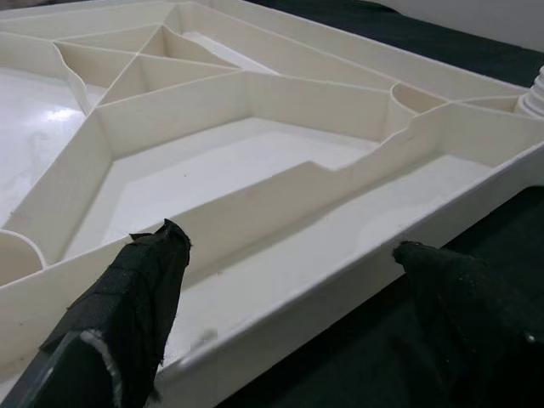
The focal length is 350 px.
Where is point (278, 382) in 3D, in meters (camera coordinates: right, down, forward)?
(0.001, 0.063, 0.120)

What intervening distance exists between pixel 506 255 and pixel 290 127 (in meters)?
0.16

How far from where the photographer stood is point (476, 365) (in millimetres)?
67

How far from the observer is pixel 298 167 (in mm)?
156

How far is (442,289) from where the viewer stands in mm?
80

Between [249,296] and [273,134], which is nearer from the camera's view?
[249,296]

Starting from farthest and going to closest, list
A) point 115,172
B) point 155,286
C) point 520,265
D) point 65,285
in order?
point 115,172 → point 520,265 → point 65,285 → point 155,286

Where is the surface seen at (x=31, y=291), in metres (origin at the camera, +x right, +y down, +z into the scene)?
(-0.078, 0.029, 0.110)

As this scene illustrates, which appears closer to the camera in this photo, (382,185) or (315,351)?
(315,351)

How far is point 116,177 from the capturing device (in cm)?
20.6

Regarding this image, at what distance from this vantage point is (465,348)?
2.79 inches

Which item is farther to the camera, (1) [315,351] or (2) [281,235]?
(2) [281,235]

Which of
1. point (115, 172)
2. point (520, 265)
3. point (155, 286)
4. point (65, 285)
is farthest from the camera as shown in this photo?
point (115, 172)

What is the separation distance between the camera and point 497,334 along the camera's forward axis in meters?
0.06

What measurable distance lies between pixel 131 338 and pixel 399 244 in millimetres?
88

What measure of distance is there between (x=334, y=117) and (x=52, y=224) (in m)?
0.18

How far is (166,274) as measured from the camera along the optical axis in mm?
83

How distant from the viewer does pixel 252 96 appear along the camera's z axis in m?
0.26

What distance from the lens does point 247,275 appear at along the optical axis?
0.478ft

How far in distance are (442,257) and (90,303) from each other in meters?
0.08

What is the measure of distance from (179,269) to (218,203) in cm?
4.8

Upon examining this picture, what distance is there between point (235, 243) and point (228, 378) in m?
0.07

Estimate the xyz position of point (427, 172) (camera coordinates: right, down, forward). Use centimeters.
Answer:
(8.7, -1.7, 20.0)
